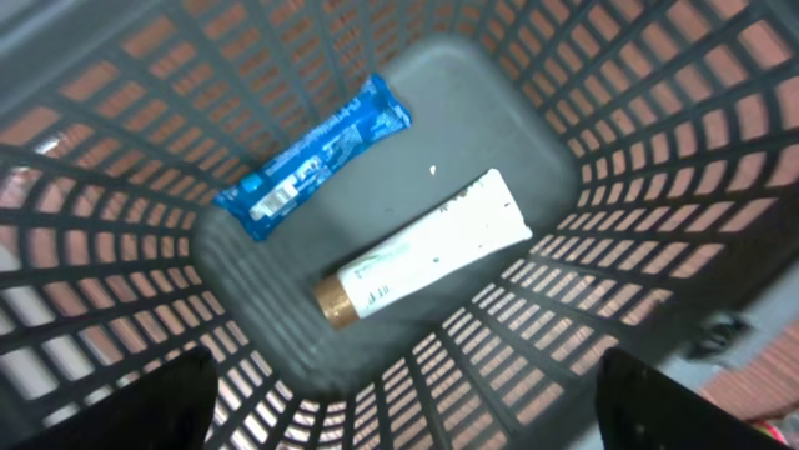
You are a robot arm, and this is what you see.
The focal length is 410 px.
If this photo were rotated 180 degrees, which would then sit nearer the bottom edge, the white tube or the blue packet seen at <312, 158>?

the blue packet

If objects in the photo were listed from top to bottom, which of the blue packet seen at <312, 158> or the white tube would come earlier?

the blue packet

